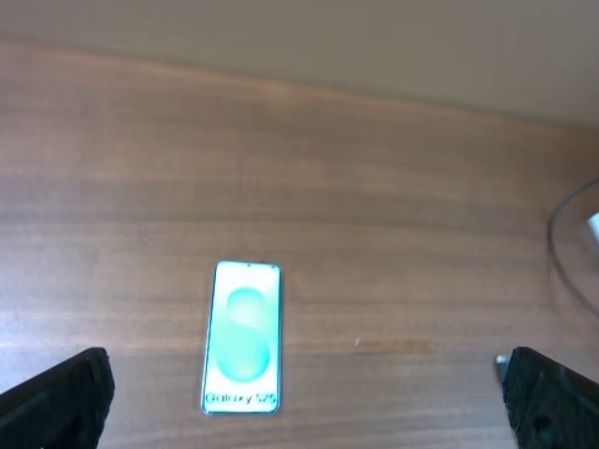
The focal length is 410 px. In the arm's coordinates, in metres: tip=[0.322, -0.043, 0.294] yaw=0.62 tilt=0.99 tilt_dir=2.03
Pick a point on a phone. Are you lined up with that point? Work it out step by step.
Phone: pixel (242, 348)
Going straight down, the gripper lands at: (225, 429)
Error right in the image ~ 0.008 m
Error up in the image ~ 0.069 m
Image right, in the arm's axes = (cos(yaw), sin(yaw)) = (cos(0.62), sin(0.62)) = (0.814, 0.581)
Image up, in the arm's axes = (-sin(yaw), cos(yaw)) = (-0.581, 0.814)
Move = error right * image right + error up * image up = 0.008 * (0.814, 0.581) + 0.069 * (-0.581, 0.814) = (-0.034, 0.061) m
Goal = tip + move = (0.322, -0.043) + (-0.034, 0.061) = (0.288, 0.018) m
Length of the move = sqrt((-0.034)**2 + 0.061**2) = 0.070 m
Lined up (within 0.02 m)? 0.070 >= 0.02, so no
